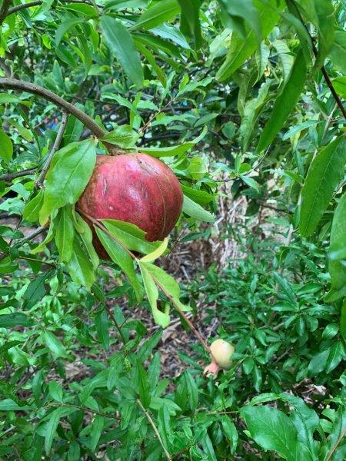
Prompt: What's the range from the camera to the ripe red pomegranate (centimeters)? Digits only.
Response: 53.2

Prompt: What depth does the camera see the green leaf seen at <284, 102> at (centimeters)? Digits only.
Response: 46.7

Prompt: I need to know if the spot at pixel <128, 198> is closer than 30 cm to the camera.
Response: No

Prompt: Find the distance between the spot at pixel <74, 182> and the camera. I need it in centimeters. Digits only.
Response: 52.2

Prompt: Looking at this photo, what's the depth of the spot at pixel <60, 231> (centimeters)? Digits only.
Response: 53.6

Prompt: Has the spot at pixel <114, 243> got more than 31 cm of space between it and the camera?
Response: Yes

